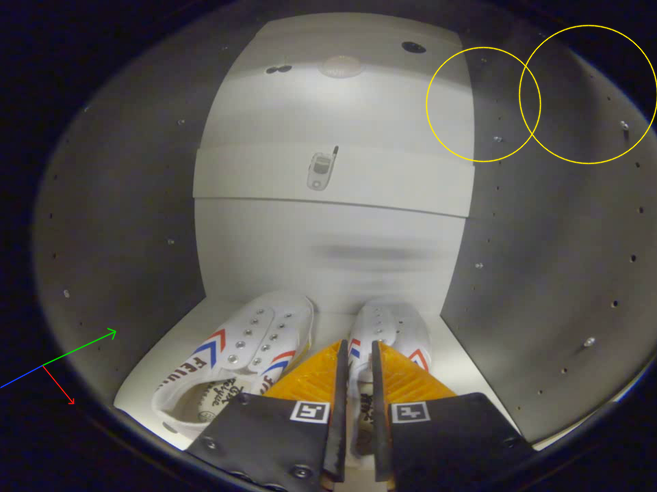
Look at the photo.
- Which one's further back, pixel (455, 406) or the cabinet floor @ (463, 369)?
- the cabinet floor @ (463, 369)
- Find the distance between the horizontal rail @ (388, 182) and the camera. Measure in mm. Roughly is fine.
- 222 millimetres
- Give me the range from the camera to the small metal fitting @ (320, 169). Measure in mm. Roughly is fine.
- 225 millimetres
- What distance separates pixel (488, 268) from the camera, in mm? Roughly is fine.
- 179 millimetres
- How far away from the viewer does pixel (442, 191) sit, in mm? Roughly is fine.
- 219 millimetres
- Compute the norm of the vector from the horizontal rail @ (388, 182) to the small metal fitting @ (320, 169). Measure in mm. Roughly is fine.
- 73 millimetres
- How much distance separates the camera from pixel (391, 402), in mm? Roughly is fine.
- 68 millimetres
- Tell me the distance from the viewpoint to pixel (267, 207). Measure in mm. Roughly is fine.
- 241 millimetres
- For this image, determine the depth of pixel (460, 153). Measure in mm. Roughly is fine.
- 206 millimetres
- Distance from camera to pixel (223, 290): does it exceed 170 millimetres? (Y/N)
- Y
